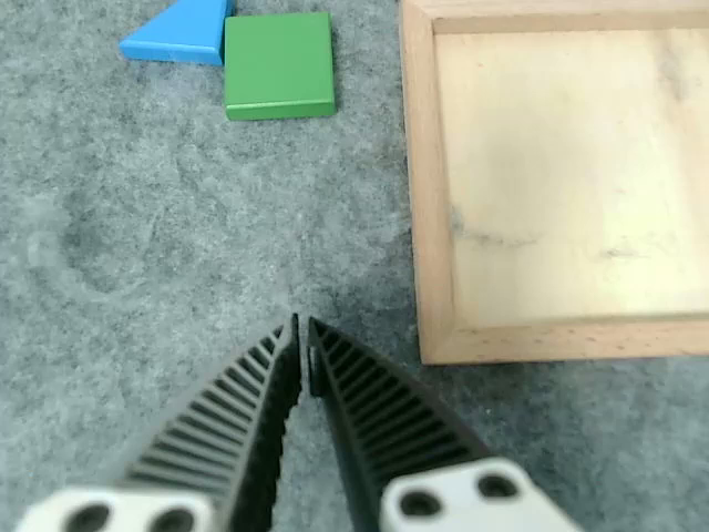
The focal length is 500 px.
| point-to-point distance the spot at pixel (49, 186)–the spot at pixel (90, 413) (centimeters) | 6 |
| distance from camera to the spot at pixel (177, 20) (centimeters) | 15 |
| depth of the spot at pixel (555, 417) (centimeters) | 13 |
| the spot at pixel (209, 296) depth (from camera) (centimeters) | 14 |
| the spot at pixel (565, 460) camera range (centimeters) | 13 |
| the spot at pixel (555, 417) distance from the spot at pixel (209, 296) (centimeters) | 10 |
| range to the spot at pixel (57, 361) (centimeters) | 14 |
